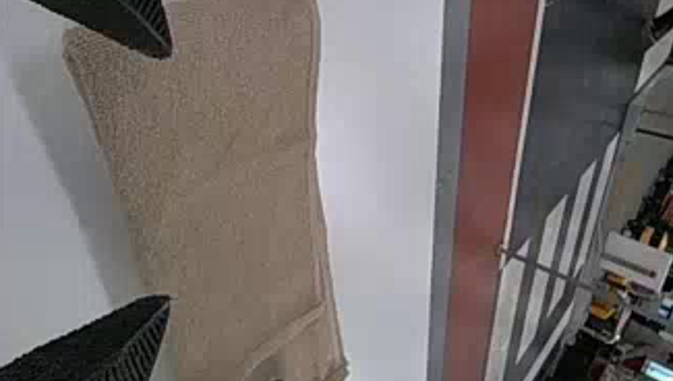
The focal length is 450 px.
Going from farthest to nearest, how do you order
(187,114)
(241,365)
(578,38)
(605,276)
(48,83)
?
(605,276) > (578,38) > (241,365) > (187,114) > (48,83)

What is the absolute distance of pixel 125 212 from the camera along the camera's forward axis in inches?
12.13

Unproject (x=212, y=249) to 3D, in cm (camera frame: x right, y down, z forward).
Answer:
(-10.0, 4.7, 36.6)

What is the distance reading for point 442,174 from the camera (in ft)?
7.85

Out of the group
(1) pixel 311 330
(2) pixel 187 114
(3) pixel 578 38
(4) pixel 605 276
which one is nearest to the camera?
(2) pixel 187 114

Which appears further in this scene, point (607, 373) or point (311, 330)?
point (607, 373)

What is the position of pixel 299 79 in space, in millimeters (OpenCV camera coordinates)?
(-31, -94, 380)

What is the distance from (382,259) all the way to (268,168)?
0.827 ft

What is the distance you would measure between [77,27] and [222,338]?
0.27m

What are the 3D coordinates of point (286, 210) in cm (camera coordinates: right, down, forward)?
(-4.5, 1.8, 41.5)

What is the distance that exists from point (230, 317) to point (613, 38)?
481.6 cm

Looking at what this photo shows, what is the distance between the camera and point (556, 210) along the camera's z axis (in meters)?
4.38

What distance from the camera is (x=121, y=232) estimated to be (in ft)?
1.03

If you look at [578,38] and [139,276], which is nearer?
[139,276]

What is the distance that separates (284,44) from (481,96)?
2.27m

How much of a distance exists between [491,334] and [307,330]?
4.05 m

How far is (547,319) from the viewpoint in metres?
5.77

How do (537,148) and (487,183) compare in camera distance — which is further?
(537,148)

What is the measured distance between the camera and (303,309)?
0.46 meters

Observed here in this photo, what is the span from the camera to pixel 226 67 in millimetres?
327

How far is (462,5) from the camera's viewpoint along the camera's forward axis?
2.01 meters

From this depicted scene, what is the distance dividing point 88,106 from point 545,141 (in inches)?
146.19

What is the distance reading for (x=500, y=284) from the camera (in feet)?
12.44
